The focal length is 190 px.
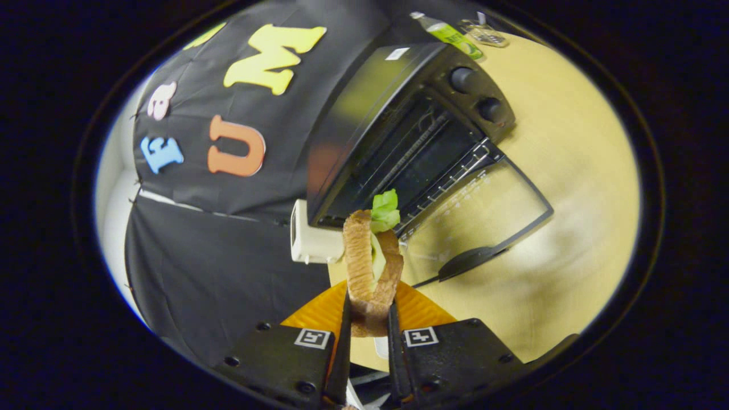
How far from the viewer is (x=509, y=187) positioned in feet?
0.669

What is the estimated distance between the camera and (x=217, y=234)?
72.4 centimetres

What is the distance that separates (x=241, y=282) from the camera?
69.5cm

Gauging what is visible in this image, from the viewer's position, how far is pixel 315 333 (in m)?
0.062

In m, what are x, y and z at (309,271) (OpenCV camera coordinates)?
(-0.310, 0.350, 0.892)

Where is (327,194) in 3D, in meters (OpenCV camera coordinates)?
(-0.053, -0.027, 0.236)

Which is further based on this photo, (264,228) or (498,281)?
(264,228)

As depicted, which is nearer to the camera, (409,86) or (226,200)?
(409,86)

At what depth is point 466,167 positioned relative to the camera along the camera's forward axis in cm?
24.1

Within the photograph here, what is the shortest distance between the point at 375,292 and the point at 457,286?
0.216m

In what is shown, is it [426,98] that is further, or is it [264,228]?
[264,228]

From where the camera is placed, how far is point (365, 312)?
96 mm

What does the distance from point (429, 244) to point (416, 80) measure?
286 mm

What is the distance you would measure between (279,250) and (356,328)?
900 mm

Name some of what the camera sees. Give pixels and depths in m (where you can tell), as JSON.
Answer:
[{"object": "black toaster oven", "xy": [398, 131]}, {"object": "sandwich", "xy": [373, 267], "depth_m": 0.105}]

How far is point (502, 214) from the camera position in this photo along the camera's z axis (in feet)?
0.690

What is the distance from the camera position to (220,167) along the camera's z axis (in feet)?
2.097

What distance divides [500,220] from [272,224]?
982mm
